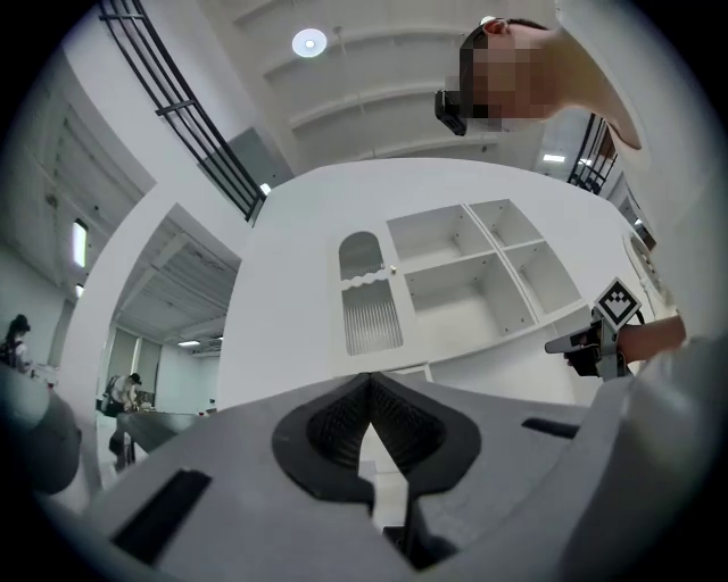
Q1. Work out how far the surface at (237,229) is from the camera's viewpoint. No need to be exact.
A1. Around 1.4 m

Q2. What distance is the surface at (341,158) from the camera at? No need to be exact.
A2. Around 4.0 m

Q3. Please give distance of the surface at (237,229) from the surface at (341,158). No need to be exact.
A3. Around 4.0 m

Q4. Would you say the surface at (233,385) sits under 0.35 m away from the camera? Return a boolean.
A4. False

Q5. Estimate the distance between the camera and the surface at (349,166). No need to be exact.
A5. Around 1.8 m

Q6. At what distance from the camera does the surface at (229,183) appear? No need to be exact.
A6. Around 1.5 m

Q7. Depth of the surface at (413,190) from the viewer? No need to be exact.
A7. Around 1.2 m

